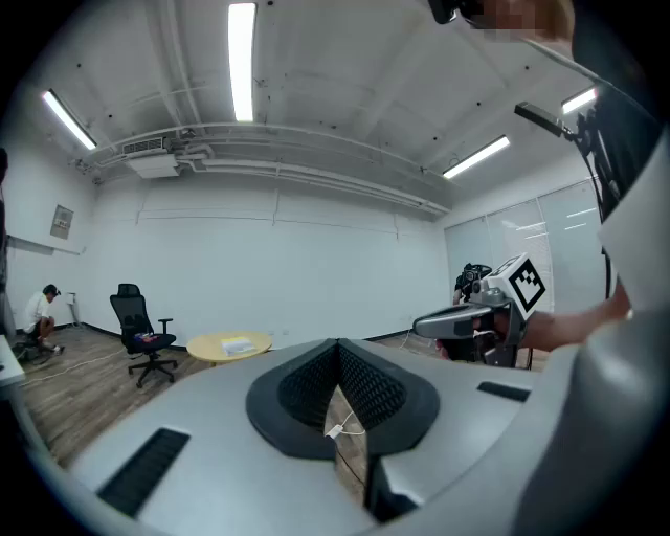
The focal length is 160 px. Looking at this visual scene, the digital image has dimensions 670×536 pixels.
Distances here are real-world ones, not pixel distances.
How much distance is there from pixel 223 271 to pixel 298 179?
1855 millimetres

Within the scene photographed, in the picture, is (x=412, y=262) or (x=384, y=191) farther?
(x=412, y=262)

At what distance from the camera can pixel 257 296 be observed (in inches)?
87.91

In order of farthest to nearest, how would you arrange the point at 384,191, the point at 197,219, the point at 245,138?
1. the point at 384,191
2. the point at 197,219
3. the point at 245,138

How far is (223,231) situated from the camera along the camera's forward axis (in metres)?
2.15

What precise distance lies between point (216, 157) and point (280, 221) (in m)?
1.57

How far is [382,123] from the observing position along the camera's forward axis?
7.300ft

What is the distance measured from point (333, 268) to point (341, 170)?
192.4 centimetres

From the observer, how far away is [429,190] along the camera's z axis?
3.56 metres

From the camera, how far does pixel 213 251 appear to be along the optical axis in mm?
2069

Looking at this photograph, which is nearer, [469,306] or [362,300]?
[469,306]

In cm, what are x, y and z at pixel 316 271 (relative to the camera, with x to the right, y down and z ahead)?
(-32.1, 9.8, 260.1)

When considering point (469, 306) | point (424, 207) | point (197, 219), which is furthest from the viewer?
point (424, 207)

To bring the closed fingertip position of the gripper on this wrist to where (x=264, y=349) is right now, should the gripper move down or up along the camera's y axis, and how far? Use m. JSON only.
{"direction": "down", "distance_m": 0.470}

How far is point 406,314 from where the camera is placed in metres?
3.16

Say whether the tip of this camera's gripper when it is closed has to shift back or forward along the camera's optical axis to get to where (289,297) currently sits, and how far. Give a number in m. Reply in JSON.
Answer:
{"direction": "forward", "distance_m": 2.290}

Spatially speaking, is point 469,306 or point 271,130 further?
point 271,130

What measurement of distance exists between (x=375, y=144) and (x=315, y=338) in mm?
3791

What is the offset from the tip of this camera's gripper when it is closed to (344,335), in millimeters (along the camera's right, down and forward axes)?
(150, 1181, 2537)

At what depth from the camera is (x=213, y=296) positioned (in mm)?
2000

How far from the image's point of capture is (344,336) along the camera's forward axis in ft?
8.68

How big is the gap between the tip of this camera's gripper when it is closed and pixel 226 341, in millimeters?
1148

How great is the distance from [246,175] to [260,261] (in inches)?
63.32

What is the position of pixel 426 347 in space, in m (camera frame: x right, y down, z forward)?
(1.550, 1.394, 2.312)

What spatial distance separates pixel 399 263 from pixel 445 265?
4.750 feet

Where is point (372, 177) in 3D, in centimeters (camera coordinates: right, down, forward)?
(75.9, -186.0, 302.1)

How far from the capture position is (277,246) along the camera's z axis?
95.71 inches
